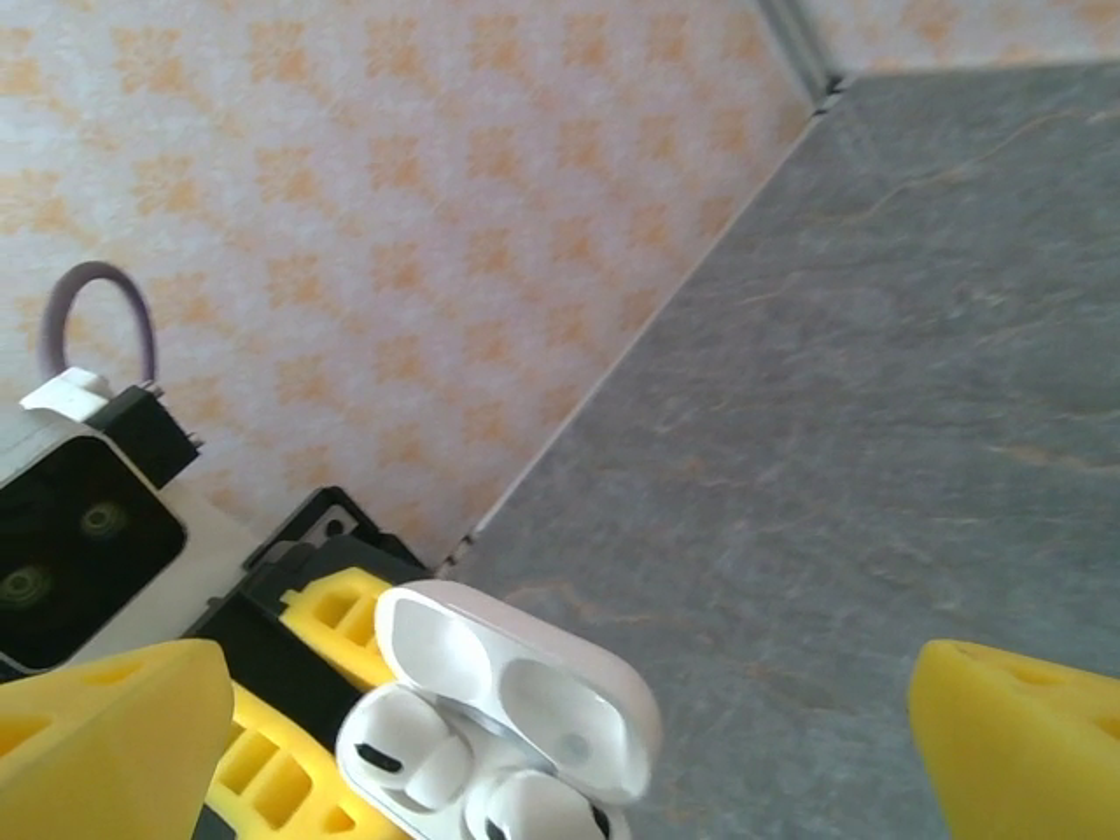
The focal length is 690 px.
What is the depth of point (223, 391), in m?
0.632
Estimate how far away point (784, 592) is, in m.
0.451
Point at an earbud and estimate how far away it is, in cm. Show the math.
Pixel: (410, 751)
Endpoints: (364, 722), (468, 776)
Span in the image = sqrt((468 - 364)**2 + (776 - 722)**2) = 117 px
Physical span ~ 2.0 cm
Distance = focal length * physical span / span in the image = 690 * 2.0 / 117 = 11.8 cm
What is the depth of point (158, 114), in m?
0.537
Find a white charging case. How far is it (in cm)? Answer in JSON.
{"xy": [534, 695], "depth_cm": 11.3}
